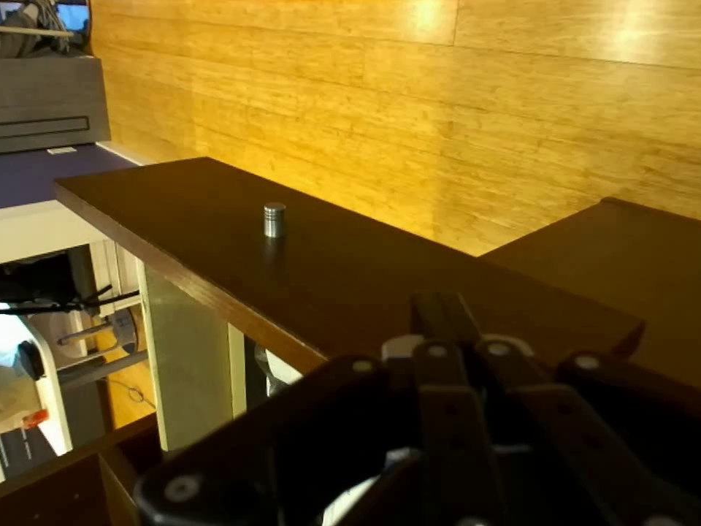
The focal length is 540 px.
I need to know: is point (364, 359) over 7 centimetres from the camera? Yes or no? Yes.
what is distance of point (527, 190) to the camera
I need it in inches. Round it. About 46 inches.
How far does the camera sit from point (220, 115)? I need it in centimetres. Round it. Looks like 201 centimetres.
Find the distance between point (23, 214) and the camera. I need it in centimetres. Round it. It's roughly 219 centimetres from the lens.
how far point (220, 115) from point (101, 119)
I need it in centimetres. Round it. That's roughly 129 centimetres.
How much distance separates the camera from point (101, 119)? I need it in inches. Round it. Close to 115 inches.
